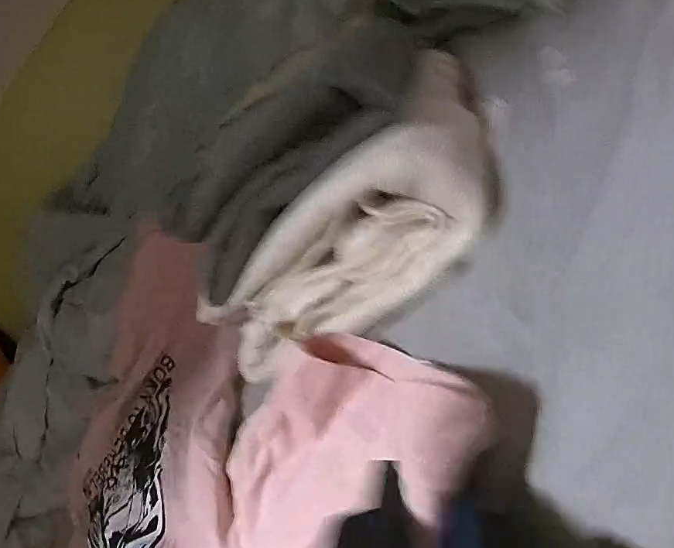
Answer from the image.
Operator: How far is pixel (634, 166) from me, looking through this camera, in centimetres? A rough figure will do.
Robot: 13 centimetres
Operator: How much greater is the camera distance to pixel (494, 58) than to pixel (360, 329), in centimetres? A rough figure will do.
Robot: 6 centimetres
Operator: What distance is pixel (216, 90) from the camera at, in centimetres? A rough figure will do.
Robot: 57 centimetres
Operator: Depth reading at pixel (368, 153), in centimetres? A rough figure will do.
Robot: 19 centimetres
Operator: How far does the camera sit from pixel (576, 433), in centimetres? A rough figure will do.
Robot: 10 centimetres
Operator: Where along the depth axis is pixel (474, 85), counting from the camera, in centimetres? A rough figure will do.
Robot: 26 centimetres
